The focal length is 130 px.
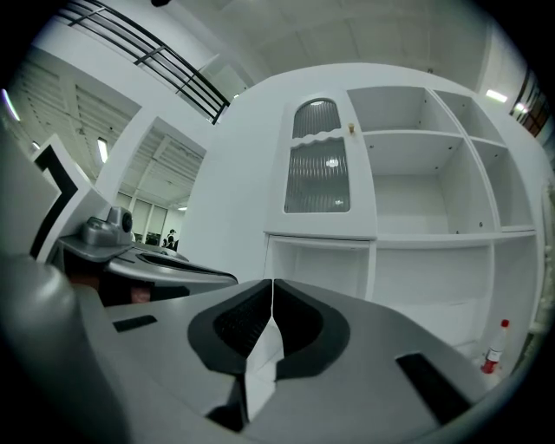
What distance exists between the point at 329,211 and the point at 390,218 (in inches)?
13.23

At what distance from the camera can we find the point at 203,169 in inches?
54.98

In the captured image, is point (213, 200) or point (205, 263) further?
point (213, 200)

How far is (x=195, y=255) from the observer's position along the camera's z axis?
0.990 metres

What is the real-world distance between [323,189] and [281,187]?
0.127m

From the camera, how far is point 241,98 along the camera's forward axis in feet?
5.571

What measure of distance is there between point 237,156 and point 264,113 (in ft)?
1.794

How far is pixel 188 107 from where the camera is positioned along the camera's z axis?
1198 millimetres

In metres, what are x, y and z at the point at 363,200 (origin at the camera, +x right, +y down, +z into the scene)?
(0.203, -0.039, 0.268)

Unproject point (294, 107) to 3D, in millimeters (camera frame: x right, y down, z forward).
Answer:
(85, -494, 485)

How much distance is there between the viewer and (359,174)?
0.940 feet

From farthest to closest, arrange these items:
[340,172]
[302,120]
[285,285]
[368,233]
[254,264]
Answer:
[254,264] → [302,120] → [340,172] → [368,233] → [285,285]

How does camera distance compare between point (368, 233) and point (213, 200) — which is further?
point (213, 200)

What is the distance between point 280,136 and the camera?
467mm

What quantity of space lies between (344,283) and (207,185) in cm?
134.8

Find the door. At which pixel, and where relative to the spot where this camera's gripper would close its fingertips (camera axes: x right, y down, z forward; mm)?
[318,166], offset (133, -205, 254)

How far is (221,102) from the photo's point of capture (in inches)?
72.15

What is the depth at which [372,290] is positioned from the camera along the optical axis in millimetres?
226
